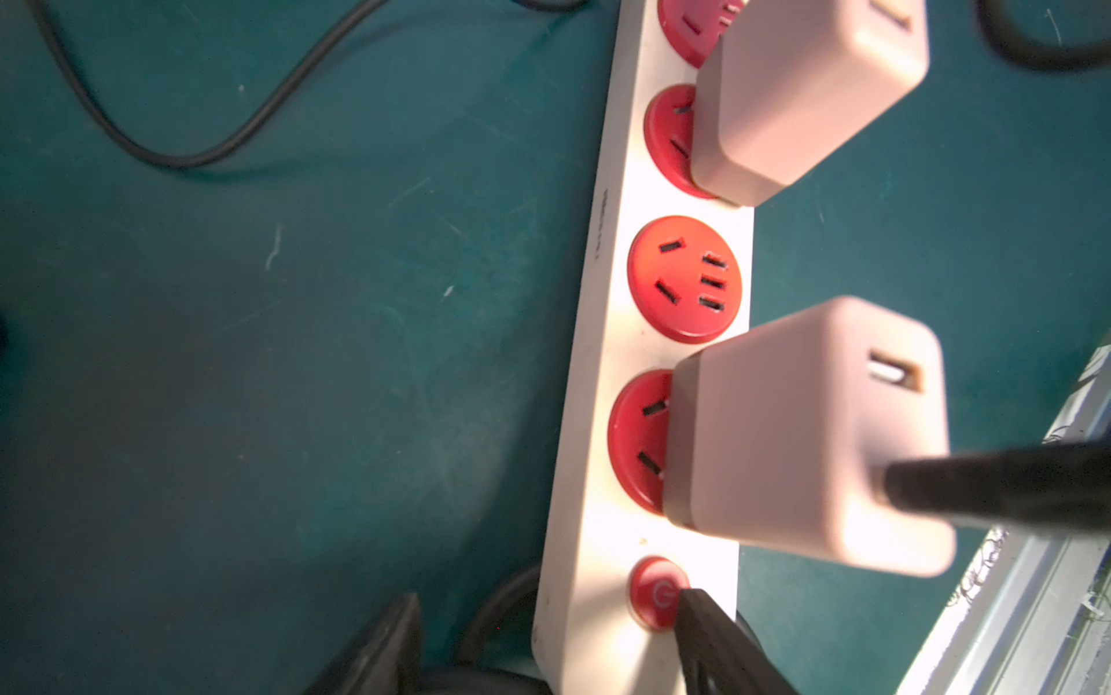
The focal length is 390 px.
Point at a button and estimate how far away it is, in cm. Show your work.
Position in the image: (654, 592)
Edges: (629, 583), (677, 602)
Size in pixels = √((677 − 629)² + (602 − 583)²) = 52 px
Real size ≈ 1.3 cm
Depth = focal length × real size / size in pixels = 390 × 1.3 / 52 = 9.8 cm
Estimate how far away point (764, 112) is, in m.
0.088
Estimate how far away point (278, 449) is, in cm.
10.9
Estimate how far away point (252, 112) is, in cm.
11.9
